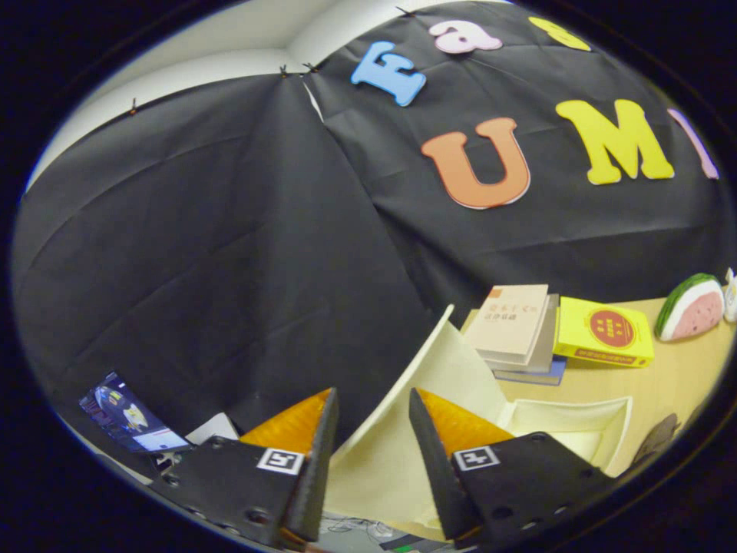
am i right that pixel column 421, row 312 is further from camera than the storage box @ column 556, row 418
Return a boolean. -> true
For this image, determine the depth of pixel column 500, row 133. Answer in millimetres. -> 569 millimetres
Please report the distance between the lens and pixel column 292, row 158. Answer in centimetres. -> 76.5 centimetres
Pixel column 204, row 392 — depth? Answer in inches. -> 23.4 inches
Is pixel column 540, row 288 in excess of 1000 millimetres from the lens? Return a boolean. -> false
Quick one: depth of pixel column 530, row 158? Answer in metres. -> 0.552 metres
